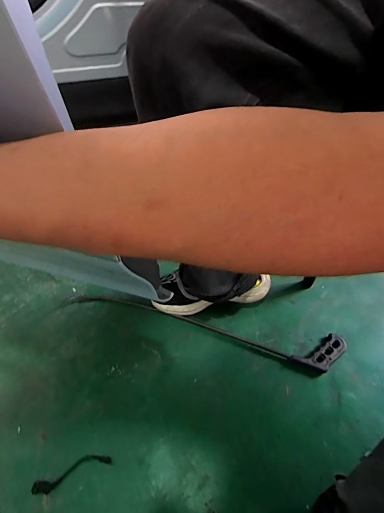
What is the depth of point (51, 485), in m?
0.517
